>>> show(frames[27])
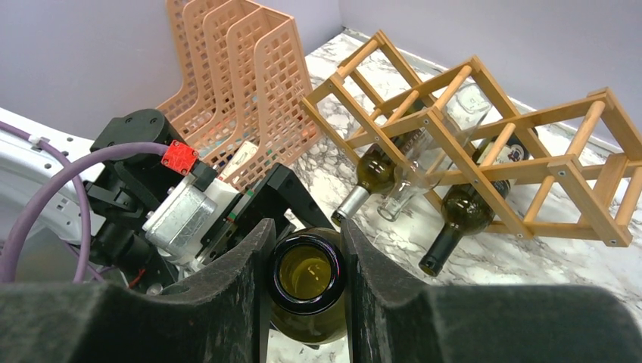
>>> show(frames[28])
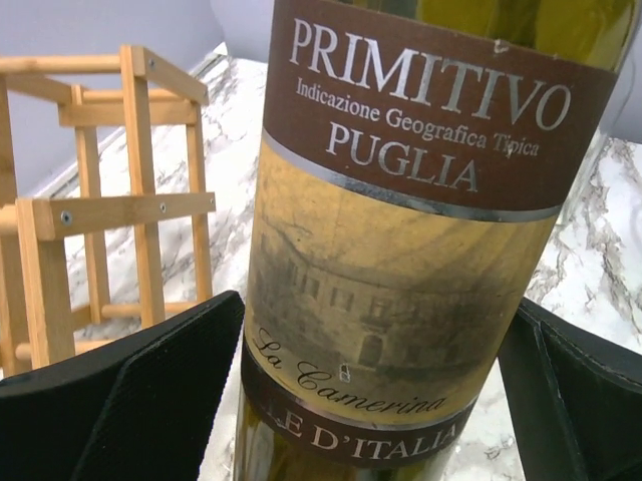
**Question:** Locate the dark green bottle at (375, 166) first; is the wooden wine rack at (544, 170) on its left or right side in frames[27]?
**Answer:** right

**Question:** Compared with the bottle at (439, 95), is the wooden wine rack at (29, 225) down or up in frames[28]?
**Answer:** down

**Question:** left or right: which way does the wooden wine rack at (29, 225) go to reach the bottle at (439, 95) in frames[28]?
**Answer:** right

